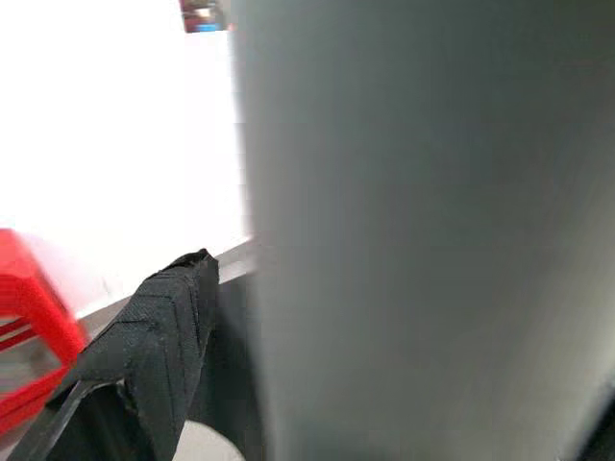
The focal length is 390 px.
For the log: distance between the surface at (547, 269) and the surface at (553, 76)? Measure in cm. Format: JSON
Answer:
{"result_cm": 2.9}
What distance is the surface at (541, 284) from the camera at? Measure in cm. Format: JSON
Answer:
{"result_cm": 6.2}
The surface at (409, 170) from the surface at (100, 363), distance? Measure in cm. Format: JSON
Answer:
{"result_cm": 5.9}
How far back from the lens is the surface at (553, 76)? Measure in cm. Format: JSON
Answer:
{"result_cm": 5.1}
How much is the distance from the surface at (102, 400) to the surface at (406, 149)? Measure in cm. Format: JSON
Answer:
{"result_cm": 6.0}
